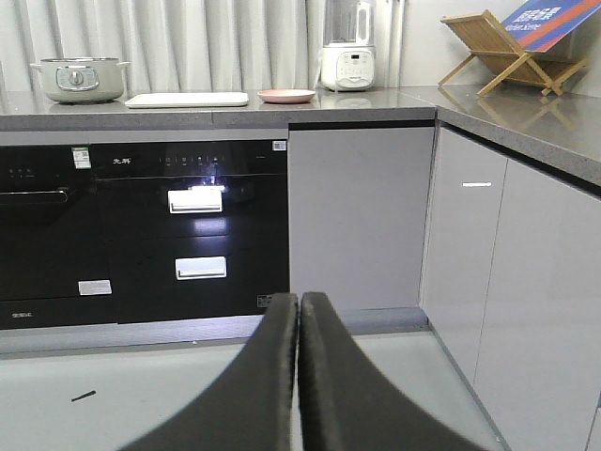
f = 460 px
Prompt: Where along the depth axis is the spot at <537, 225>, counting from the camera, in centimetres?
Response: About 93.0 centimetres.

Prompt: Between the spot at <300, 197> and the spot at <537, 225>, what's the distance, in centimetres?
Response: About 73.7 centimetres.

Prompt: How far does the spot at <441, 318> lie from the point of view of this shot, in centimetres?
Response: About 150.3 centimetres.

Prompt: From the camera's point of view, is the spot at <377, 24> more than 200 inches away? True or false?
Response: False.

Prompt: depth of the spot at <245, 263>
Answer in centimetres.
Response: About 156.7 centimetres.

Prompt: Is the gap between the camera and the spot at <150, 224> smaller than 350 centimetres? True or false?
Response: True.

